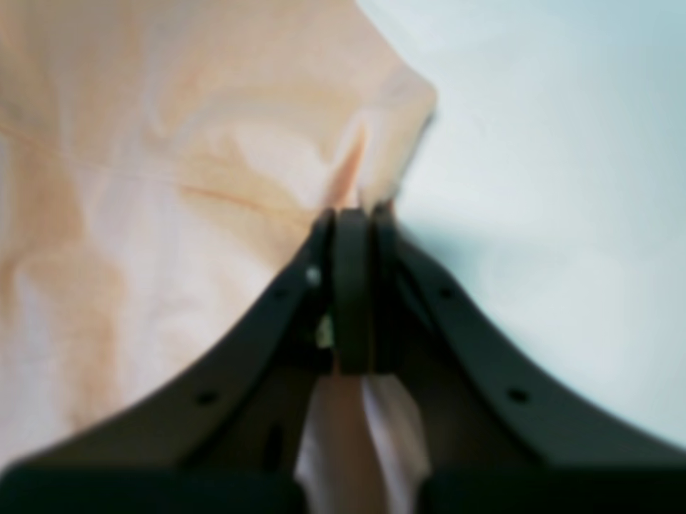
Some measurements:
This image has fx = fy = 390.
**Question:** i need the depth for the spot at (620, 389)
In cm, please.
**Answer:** approx. 10.6 cm

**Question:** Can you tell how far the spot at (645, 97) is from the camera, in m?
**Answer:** approx. 0.109 m

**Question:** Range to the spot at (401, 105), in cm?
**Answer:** approx. 12.5 cm

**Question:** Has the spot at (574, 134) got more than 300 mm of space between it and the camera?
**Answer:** no

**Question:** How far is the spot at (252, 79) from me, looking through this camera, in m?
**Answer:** approx. 0.138 m

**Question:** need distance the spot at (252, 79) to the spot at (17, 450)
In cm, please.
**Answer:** approx. 16.4 cm

